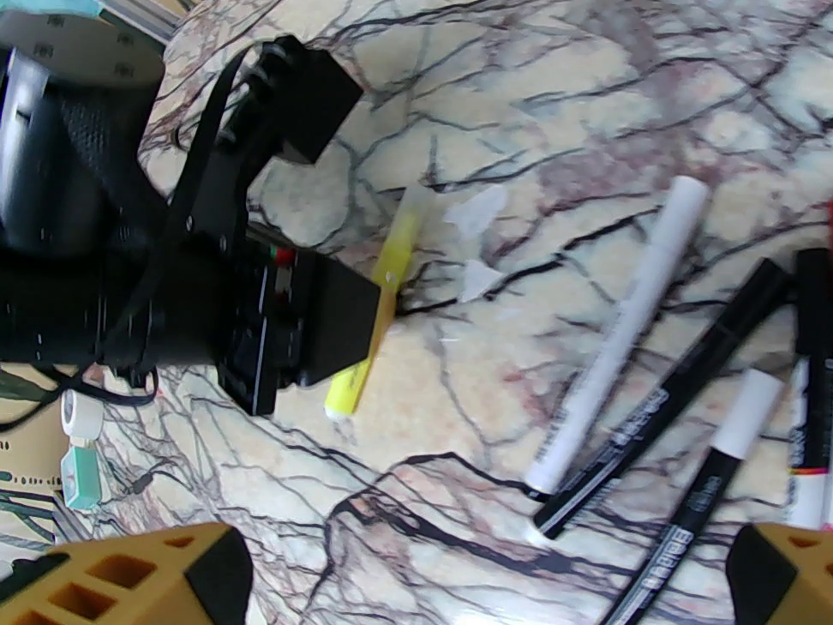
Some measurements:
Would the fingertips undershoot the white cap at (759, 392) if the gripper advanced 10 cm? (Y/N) N.
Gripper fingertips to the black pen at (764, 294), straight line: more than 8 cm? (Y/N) Y.
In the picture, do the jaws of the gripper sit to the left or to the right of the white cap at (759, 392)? left
